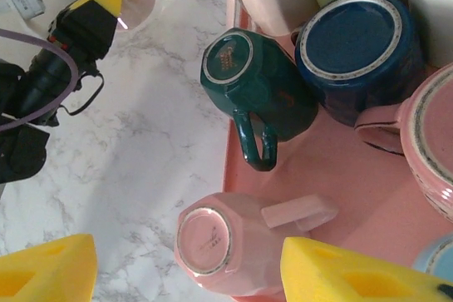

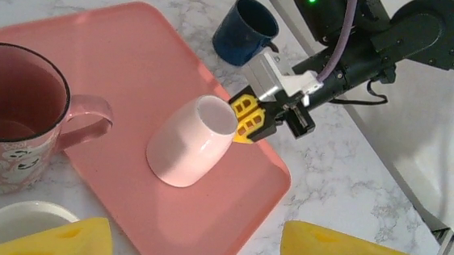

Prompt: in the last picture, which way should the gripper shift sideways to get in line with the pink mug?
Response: left

